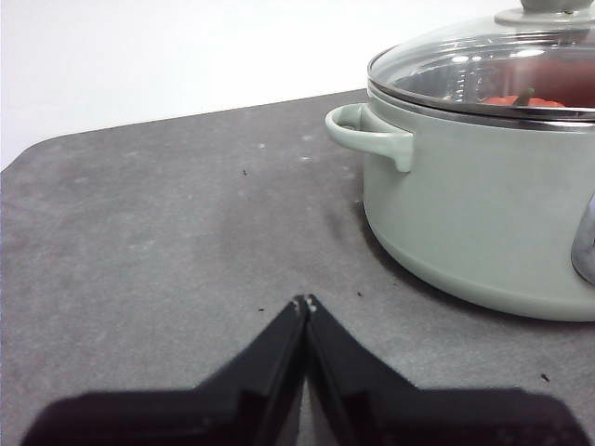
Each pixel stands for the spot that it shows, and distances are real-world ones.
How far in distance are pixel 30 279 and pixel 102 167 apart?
24.2 cm

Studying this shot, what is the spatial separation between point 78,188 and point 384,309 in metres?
0.414

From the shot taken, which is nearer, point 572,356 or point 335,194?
point 572,356

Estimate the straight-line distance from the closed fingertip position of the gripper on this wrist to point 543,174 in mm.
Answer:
143

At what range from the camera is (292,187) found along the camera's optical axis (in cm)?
46.2

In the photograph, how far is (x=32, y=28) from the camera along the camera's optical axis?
2.035 ft

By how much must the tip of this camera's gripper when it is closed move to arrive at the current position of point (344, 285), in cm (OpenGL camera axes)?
(3.0, -2.0, -18.5)

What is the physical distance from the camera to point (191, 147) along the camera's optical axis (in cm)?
60.2

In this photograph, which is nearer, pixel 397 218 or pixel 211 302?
pixel 397 218

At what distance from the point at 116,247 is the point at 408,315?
27.1 centimetres

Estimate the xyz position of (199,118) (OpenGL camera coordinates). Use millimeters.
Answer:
(-177, 178, -716)

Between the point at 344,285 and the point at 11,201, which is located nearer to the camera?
the point at 344,285

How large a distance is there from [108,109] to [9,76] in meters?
0.142

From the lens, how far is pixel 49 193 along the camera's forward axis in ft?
1.683

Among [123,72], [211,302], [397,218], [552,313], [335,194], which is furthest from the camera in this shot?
[123,72]

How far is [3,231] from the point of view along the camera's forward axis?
1.454 ft

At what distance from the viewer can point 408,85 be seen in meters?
0.339

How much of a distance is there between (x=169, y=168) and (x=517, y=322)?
1.419ft

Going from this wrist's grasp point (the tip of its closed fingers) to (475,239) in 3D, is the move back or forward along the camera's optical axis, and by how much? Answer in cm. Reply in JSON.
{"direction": "forward", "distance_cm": 10.6}

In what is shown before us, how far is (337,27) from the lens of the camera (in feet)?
2.366

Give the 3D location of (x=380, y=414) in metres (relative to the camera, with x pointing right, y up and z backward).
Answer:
(0.010, -0.024, -0.053)

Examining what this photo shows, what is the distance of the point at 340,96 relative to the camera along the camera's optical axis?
2.416 ft

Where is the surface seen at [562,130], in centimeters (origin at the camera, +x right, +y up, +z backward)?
(11.7, 4.2, -19.1)

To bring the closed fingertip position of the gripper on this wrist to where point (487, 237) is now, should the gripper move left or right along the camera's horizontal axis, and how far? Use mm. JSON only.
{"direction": "right", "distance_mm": 101}

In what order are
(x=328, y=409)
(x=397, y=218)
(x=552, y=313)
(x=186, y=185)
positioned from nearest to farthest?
(x=328, y=409)
(x=552, y=313)
(x=397, y=218)
(x=186, y=185)

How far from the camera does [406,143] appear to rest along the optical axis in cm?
24.4

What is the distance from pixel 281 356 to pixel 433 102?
0.181 metres
